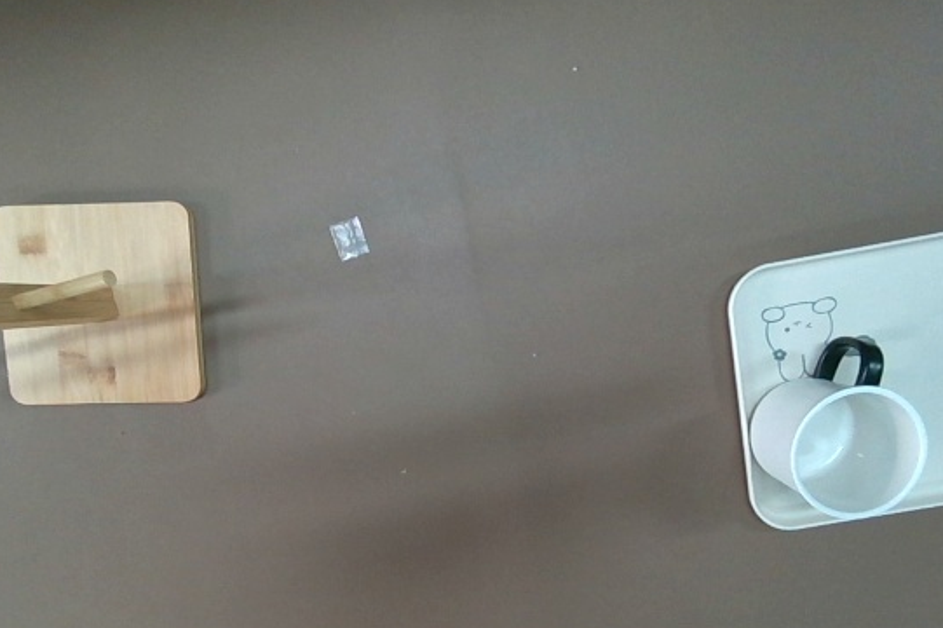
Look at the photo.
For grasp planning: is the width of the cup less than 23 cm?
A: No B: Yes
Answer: B
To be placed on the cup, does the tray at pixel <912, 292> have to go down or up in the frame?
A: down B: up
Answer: A
